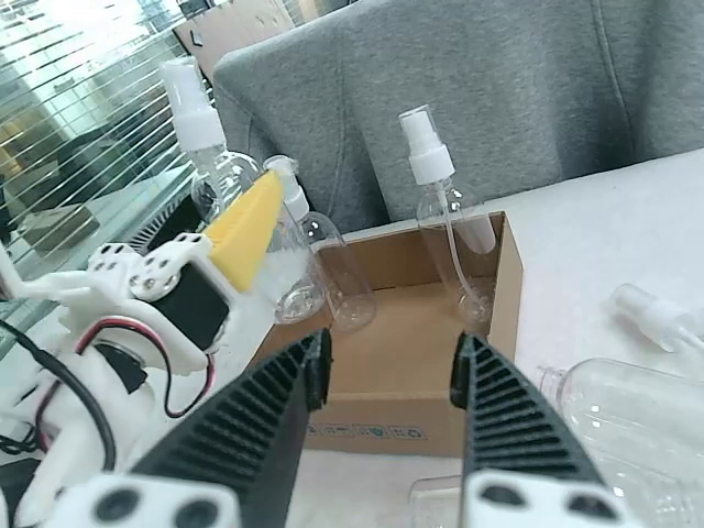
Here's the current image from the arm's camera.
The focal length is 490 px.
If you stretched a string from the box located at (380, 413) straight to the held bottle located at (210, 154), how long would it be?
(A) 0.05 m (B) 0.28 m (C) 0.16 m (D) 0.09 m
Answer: C
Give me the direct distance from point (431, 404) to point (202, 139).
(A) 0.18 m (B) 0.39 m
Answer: A
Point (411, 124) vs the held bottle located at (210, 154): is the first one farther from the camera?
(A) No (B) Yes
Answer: B
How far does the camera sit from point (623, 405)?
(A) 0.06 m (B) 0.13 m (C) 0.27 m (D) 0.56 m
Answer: C
